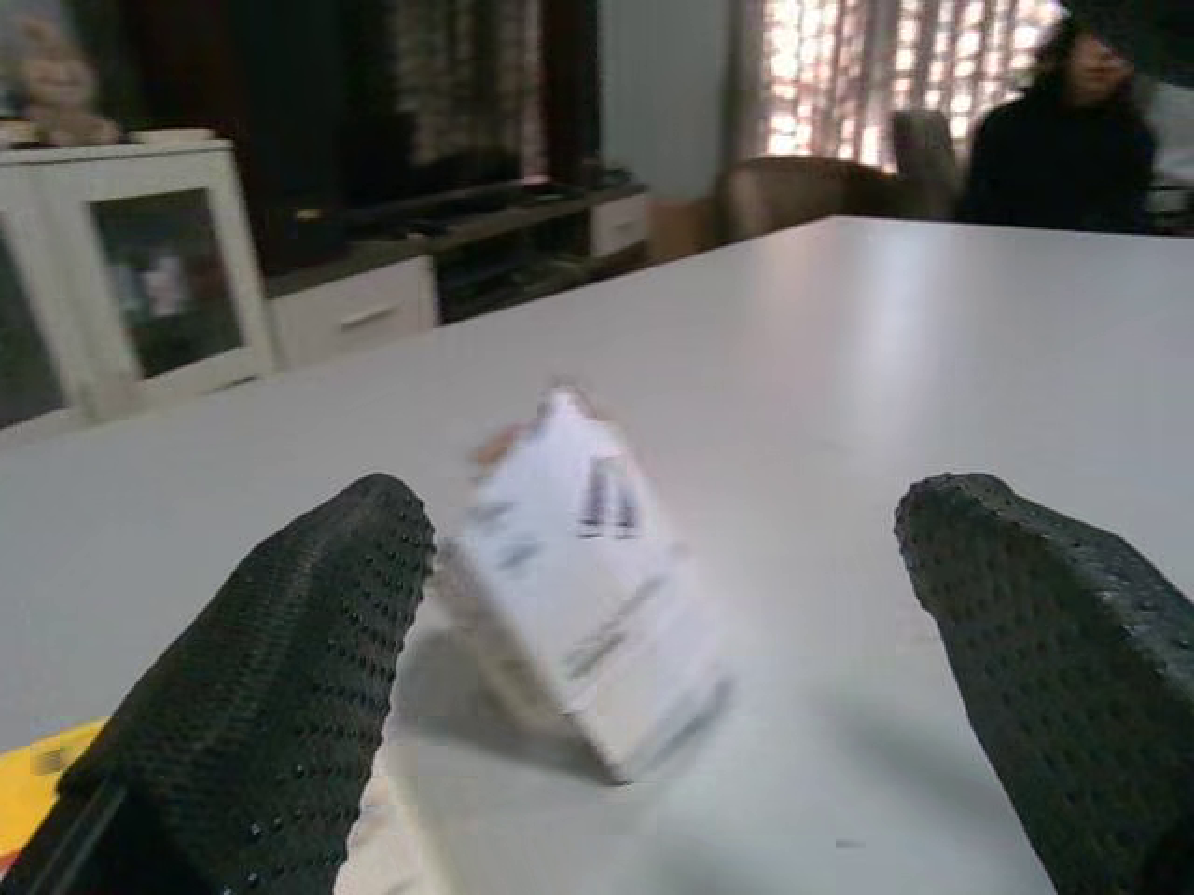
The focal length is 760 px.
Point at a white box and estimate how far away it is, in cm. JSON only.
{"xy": [566, 588], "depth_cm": 24.7}
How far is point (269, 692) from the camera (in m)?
0.06
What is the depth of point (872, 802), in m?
0.22
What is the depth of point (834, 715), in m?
0.25
